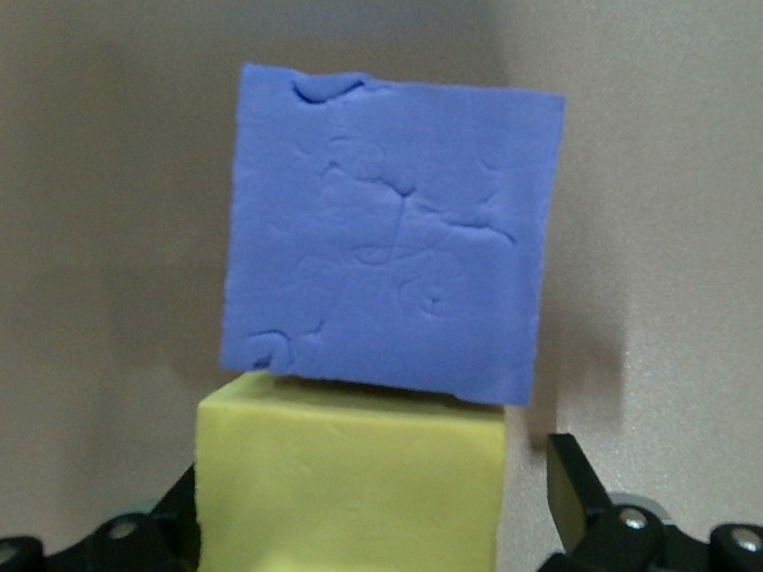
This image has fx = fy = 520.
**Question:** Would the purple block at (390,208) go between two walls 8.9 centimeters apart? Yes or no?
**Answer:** Yes

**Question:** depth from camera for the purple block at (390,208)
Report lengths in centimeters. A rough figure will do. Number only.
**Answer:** 10

